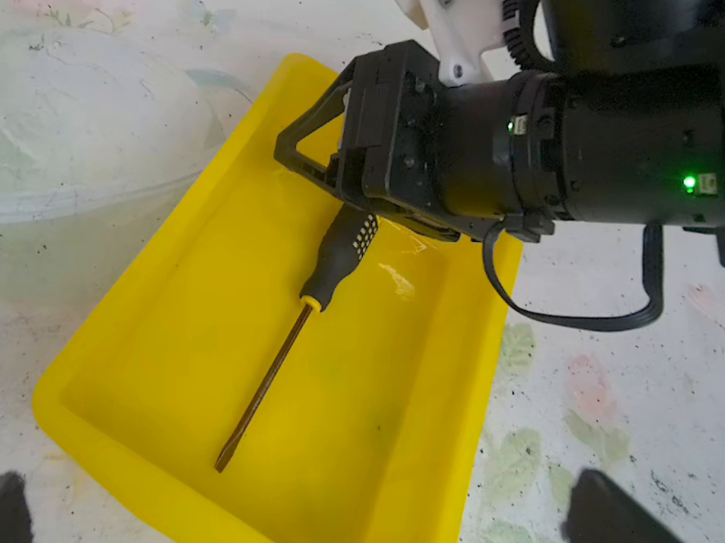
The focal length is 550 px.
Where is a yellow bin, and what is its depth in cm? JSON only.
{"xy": [351, 468], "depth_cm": 29.3}
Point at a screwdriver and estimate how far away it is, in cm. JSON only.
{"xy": [312, 298], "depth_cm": 32.2}
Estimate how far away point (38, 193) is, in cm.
31.5
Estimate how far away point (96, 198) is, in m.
0.325
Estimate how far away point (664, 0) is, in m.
0.151
